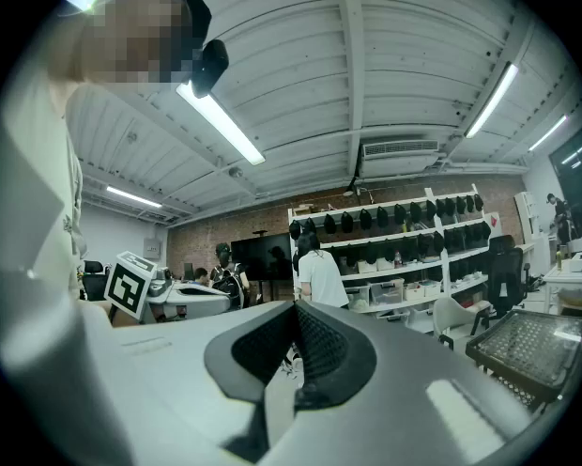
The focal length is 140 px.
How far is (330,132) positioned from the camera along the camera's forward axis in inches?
61.76

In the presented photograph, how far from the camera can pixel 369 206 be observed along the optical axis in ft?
5.18

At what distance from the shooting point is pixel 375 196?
84.15 inches

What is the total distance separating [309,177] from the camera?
8.686ft

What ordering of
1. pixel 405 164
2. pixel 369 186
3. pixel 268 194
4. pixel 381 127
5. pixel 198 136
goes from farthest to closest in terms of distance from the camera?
pixel 268 194 > pixel 369 186 > pixel 405 164 > pixel 198 136 > pixel 381 127

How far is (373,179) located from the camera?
6.769 feet

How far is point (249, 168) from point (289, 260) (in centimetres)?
170.8

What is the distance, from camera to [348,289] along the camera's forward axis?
1457mm

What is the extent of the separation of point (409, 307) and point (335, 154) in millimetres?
2401

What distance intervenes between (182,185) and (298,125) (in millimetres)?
2545

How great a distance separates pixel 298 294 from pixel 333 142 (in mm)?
2146

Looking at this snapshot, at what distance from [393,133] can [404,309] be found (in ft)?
7.68

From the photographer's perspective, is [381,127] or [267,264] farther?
[267,264]

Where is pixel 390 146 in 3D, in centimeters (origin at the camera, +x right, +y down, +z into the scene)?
(130.5, -115.5, 145.9)

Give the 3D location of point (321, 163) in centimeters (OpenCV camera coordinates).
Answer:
(51.6, -119.8, 224.2)

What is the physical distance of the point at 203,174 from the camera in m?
2.24

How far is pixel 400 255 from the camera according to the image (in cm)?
147.9

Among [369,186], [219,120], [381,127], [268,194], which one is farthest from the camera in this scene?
[268,194]

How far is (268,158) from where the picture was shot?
2.08 m

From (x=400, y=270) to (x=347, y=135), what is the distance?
6.119 feet

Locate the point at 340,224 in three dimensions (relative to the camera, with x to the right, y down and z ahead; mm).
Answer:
(810, -146, 2247)

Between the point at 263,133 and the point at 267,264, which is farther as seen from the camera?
the point at 267,264

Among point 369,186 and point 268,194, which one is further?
point 268,194
